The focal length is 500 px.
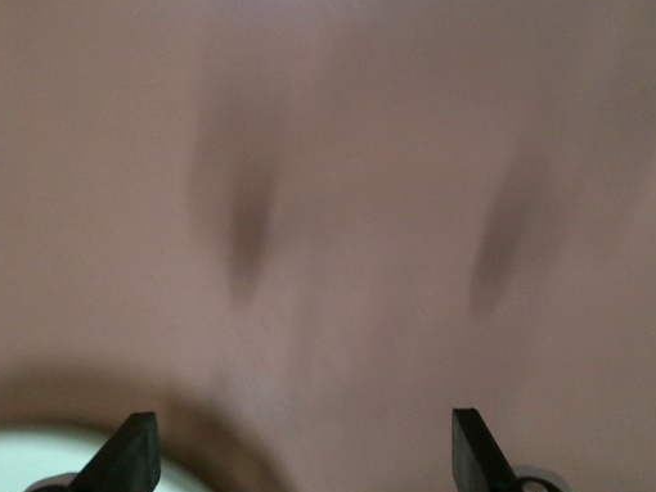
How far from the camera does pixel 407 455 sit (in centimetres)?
21.2

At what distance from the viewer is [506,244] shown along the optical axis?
18.2cm

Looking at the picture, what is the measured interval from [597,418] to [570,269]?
0.066 metres

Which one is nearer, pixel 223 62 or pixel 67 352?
pixel 223 62

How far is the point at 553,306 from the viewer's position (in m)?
0.187

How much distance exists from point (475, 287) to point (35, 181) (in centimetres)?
17.2

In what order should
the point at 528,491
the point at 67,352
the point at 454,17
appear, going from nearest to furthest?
the point at 528,491 < the point at 454,17 < the point at 67,352

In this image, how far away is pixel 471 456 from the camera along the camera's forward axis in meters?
0.124

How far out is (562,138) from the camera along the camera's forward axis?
6.66 inches

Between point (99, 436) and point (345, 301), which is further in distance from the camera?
point (99, 436)

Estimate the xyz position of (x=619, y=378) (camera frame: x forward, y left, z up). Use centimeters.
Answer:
(19.3, -11.5, -5.2)

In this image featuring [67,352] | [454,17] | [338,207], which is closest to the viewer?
[454,17]

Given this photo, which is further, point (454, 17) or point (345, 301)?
point (345, 301)

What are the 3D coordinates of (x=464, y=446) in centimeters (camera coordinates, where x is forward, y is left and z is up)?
(13.2, -3.6, -5.3)

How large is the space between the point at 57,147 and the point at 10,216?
36 mm

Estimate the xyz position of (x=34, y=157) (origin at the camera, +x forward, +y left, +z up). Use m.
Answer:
(0.188, 0.110, 0.033)

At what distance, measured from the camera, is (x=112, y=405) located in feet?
0.713

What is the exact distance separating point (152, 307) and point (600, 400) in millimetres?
183

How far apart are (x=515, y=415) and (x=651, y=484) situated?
6.7 cm

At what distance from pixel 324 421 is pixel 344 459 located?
20 mm

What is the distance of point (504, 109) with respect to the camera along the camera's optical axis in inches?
6.62

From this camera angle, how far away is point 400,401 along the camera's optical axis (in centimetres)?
20.5

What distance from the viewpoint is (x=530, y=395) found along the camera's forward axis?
19.9 centimetres
